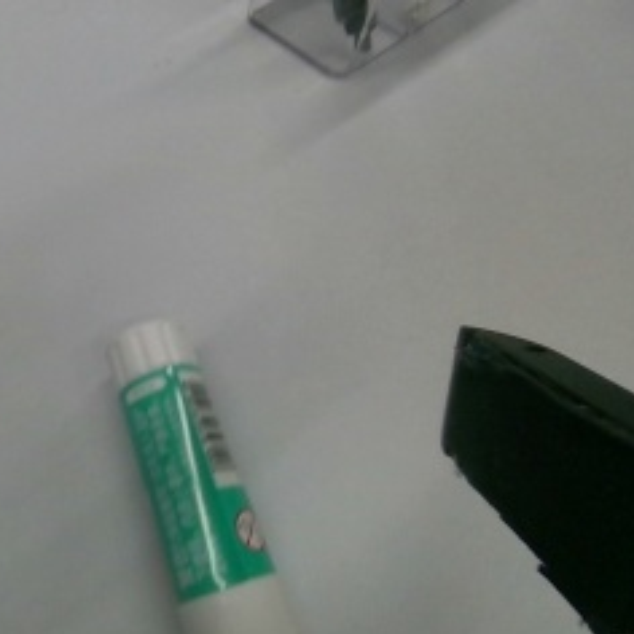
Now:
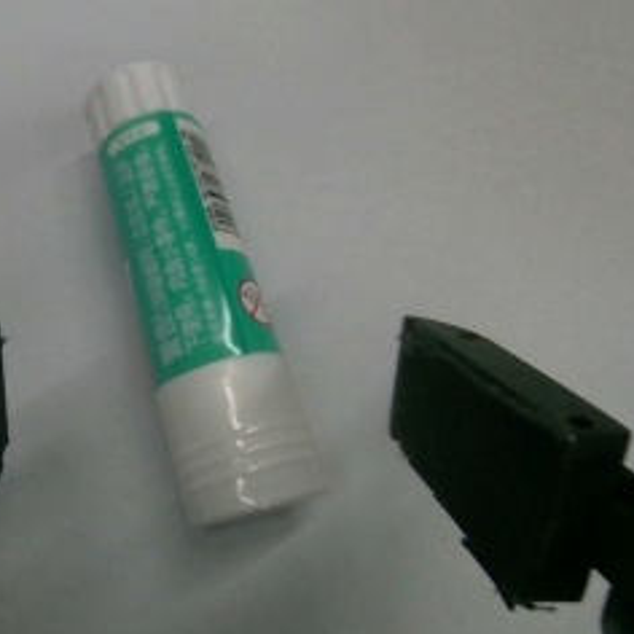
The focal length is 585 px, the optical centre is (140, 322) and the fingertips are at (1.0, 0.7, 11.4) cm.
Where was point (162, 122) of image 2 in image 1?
[167, 375]
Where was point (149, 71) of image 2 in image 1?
[155, 328]
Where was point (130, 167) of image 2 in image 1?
[144, 417]
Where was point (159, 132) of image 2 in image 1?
[166, 386]
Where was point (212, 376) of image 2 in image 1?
[210, 607]
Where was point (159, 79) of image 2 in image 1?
[163, 334]
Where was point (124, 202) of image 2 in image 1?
[142, 447]
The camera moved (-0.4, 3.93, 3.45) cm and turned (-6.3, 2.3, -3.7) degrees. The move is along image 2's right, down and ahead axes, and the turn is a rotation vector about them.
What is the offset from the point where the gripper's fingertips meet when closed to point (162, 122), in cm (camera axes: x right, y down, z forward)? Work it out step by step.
Match in image 1: (167, 375)
Lens distortion: small
Corrected for the turn = (167, 375) rotated by (6.3, -2.3, 3.7) degrees = (142, 311)
Parallax in y = 311 - 122 = 189 px
Pixels from centre = 311 - 322 = -11 px
Depth = (focal length * move down - pixels from centre * move ahead) / parallax = (585 * 3.93 - (-11) * 3.45) / 189 = (2299.05 - (-37.95)) / 189 = 2337 / 189 = 12.4 cm
Right of the camera = (x - centre x) * depth / focal length = (162 - 140) * 12.4 / 585 = 0.5 cm
Down from the camera = (y - centre y) * depth / focal length = (122 - 322) * 12.4 / 585 = -4.2 cm
From the fingertips = (right, down, depth) - fingertips = (0.5, -4.2, 12.4) - (1.0, 0.7, 11.4) = (-0.5, -4.9, 1.0) cm
Would the fingertips close on that exact spot? no
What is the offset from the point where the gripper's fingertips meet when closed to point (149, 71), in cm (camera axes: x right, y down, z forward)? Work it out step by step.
Match in image 1: (155, 328)
Lens distortion: small
Corrected for the turn = (155, 328) rotated by (6.3, -2.3, 3.7) degrees = (133, 264)
Parallax in y = 264 - 71 = 193 px
Pixels from centre = 264 - 322 = -58 px
Depth = (focal length * move down - pixels from centre * move ahead) / parallax = (585 * 3.93 - (-58) * 3.45) / 193 = (2299.05 - (-200.1)) / 193 = 2499.15 / 193 = 12.9 cm
Right of the camera = (x - centre x) * depth / focal length = (149 - 140) * 12.9 / 585 = 0.2 cm
Down from the camera = (y - centre y) * depth / focal length = (71 - 322) * 12.9 / 585 = -5.5 cm
From the fingertips = (right, down, depth) - fingertips = (0.2, -5.5, 12.9) - (1.0, 0.7, 11.4) = (-0.8, -6.2, 1.5) cm
Would the fingertips close on that exact spot? no
